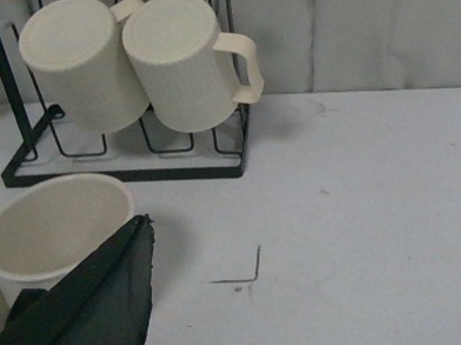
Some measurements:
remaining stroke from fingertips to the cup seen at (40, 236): 21.0 cm.
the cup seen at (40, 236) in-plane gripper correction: Left by 20.0 cm; down by 21.3 cm.
